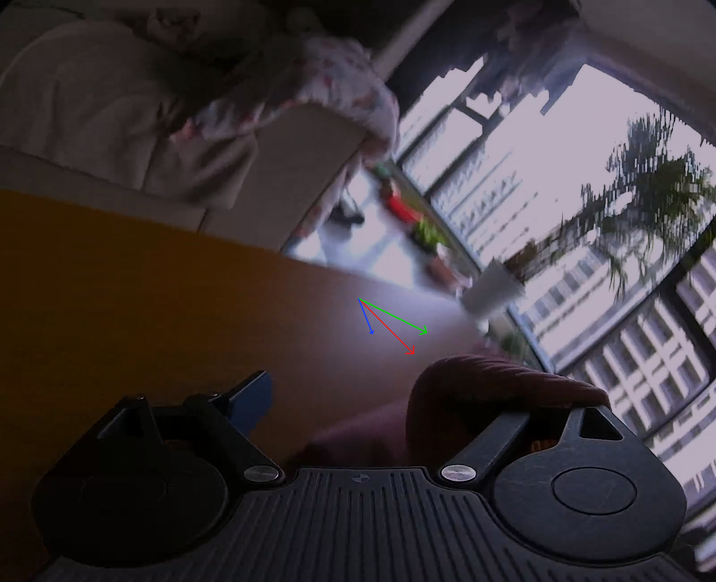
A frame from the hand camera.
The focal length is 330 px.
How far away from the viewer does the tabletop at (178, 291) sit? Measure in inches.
approximately 6 inches

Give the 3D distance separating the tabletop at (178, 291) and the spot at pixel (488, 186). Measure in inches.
approximately 108 inches

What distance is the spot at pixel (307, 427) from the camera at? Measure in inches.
approximately 6 inches

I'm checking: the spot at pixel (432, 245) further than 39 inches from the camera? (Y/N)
Y

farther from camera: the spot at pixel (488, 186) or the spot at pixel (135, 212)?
the spot at pixel (488, 186)

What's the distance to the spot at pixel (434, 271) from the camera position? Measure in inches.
approximately 88 inches

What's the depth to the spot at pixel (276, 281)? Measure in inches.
approximately 9 inches

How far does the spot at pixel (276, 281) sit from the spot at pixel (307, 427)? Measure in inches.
approximately 4 inches

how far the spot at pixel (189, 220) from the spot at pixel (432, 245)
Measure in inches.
approximately 79 inches

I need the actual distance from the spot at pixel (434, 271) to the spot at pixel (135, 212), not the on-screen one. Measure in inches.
approximately 76 inches

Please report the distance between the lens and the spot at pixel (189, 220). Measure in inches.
approximately 27 inches

